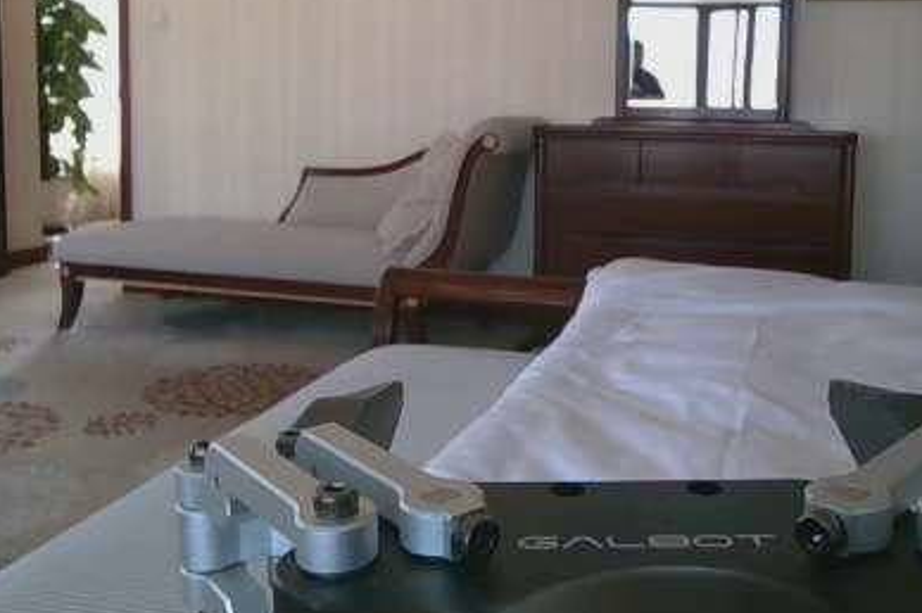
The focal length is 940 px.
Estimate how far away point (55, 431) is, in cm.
260.6
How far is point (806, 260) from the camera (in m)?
3.27
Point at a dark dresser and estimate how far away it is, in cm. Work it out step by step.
Location: (756, 196)
Edge pixels: (535, 196), (851, 199)
Span in the image = √((851 − 535)² + (199 − 196)²) = 316 px
Actual span ≈ 112.6 cm
Distance = focal length × actual span / span in the image = 940 × 112.6 / 316 = 334.9 cm
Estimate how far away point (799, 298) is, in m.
1.58
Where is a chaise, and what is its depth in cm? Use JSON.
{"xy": [438, 207], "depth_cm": 335.4}
